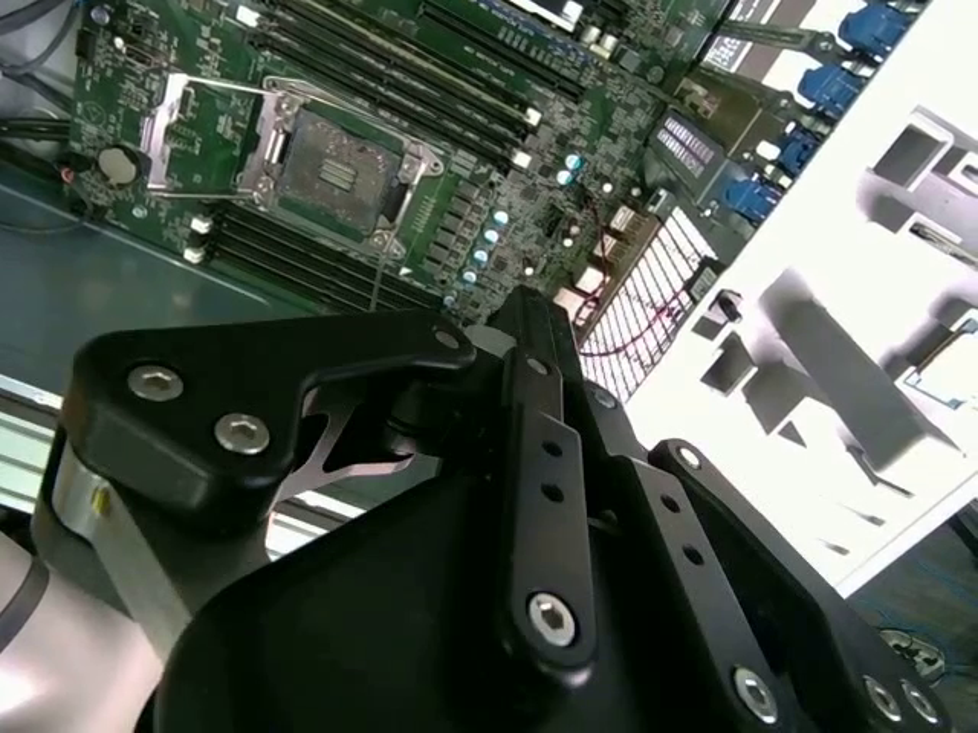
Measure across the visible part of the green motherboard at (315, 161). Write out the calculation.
Physical size ≈ 31.1 cm
Opposite edges: (89, 161), (642, 161)
Size in the image = 642 - 89 = 553 px
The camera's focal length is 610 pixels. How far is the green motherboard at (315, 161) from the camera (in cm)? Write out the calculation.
Depth = focal length · physical size / size in the image = 610 · 31.1 / 553 = 34.3 cm
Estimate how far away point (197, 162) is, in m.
0.339
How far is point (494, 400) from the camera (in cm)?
11.2
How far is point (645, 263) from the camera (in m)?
0.308
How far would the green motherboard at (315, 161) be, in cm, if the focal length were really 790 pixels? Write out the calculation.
Depth = focal length · physical size / size in the image = 790 · 31.1 / 553 = 44.4 cm
